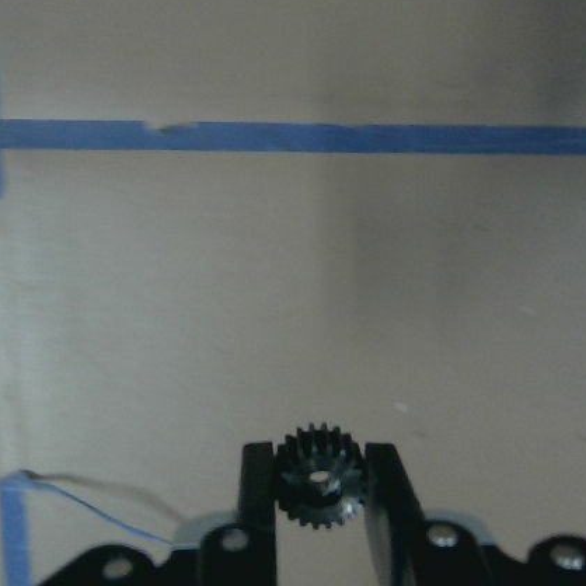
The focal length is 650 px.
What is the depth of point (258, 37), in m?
0.212
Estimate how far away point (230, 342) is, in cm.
22.6
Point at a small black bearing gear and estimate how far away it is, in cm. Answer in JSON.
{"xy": [318, 477], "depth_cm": 13.9}
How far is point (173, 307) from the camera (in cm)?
22.4
